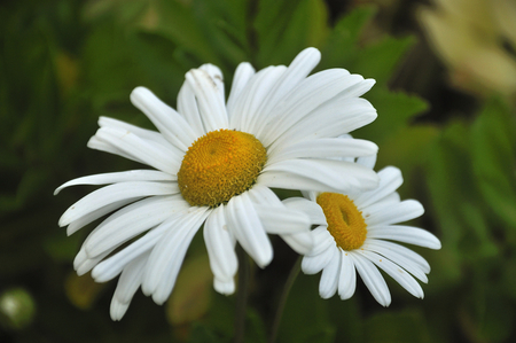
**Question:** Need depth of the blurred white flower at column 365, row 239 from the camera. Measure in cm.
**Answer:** 14.4 centimeters

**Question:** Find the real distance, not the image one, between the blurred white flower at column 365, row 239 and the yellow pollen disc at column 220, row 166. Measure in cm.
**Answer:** 3.5 centimeters

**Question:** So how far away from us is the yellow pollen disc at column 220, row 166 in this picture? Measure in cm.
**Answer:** 13.9 centimeters

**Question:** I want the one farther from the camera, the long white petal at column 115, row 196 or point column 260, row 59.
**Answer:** point column 260, row 59

